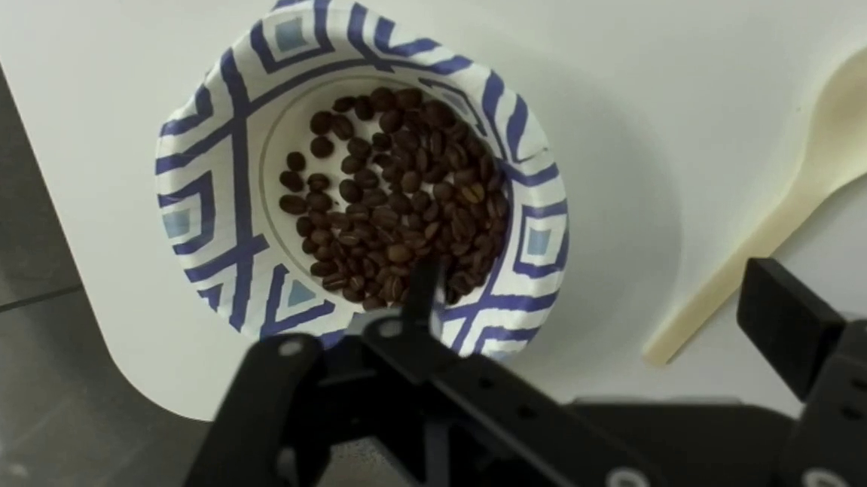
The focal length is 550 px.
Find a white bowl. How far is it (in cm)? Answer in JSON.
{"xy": [218, 190], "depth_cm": 20.7}
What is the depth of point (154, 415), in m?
1.402
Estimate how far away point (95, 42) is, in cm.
22.0
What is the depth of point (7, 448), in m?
1.527
